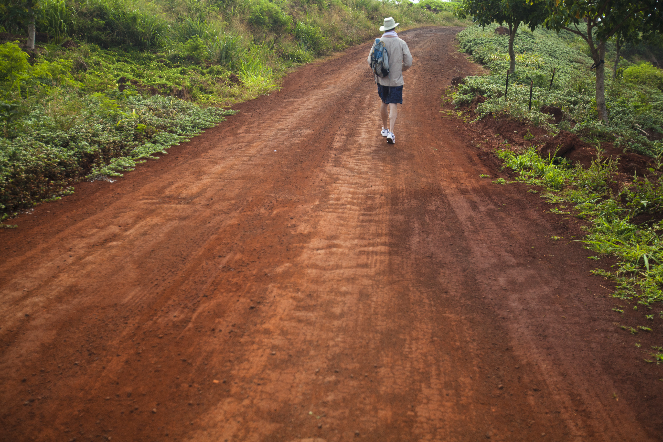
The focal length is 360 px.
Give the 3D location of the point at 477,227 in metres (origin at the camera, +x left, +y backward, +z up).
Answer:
(-1.72, -4.27, -0.08)

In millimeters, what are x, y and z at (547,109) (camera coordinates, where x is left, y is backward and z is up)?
(-5101, -8570, 2633)

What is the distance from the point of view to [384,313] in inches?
117

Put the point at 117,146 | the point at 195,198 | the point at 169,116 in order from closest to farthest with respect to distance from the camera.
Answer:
1. the point at 195,198
2. the point at 117,146
3. the point at 169,116

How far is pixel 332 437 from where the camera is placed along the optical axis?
2.08 metres

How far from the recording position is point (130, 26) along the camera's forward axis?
10.8m

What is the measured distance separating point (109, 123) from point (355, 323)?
5.84 m

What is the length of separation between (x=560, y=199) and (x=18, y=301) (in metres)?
5.96

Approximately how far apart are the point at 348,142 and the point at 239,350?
5.11m

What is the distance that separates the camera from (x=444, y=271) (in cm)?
351

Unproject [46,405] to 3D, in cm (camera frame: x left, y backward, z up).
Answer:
(170, -216, -110)

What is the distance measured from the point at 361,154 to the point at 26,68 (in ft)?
20.0

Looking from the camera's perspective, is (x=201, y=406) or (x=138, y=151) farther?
(x=138, y=151)

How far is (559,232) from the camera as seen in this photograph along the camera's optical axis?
418 cm

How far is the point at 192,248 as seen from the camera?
370 cm

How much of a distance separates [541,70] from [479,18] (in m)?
3.32

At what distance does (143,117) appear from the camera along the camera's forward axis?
6.84m

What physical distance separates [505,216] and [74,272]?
184 inches

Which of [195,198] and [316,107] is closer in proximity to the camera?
[195,198]

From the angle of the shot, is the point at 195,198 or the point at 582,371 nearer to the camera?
the point at 582,371

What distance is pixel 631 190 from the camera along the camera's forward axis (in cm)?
463

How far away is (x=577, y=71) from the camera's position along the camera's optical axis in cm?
1565

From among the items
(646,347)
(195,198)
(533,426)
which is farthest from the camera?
(195,198)
